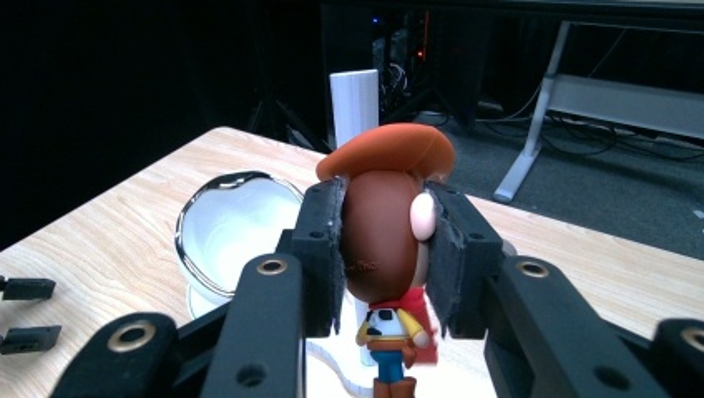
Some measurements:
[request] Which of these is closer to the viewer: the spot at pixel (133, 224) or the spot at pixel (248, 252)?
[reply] the spot at pixel (248, 252)
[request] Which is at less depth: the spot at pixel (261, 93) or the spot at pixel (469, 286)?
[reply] the spot at pixel (469, 286)
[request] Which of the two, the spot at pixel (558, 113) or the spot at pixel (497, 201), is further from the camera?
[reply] the spot at pixel (558, 113)
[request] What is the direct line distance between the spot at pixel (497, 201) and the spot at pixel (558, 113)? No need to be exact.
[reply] 0.8 meters
